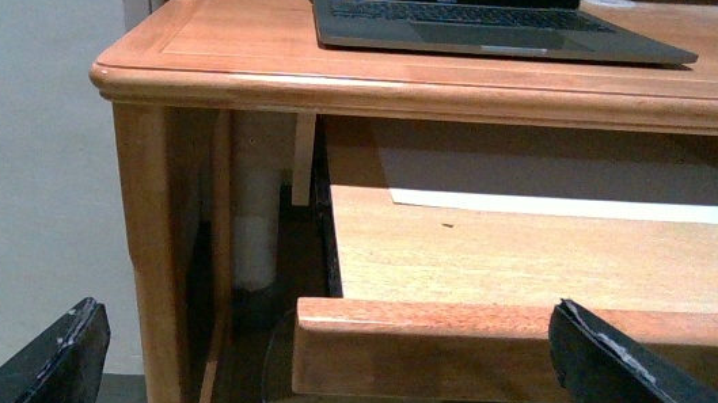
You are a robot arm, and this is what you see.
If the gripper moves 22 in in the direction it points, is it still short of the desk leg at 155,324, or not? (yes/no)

No.

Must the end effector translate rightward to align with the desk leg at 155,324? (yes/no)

No.

